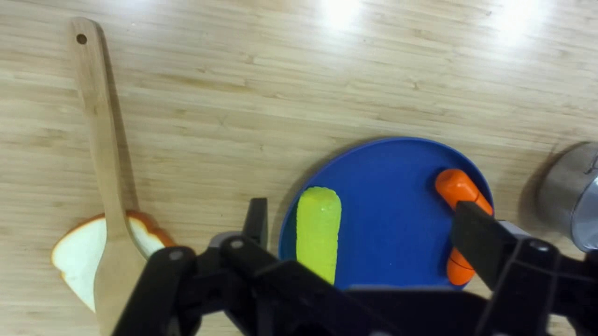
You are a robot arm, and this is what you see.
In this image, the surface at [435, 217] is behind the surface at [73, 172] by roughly three inches.
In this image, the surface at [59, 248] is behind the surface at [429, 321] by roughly ten inches.
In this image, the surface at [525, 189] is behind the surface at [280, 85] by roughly three inches.
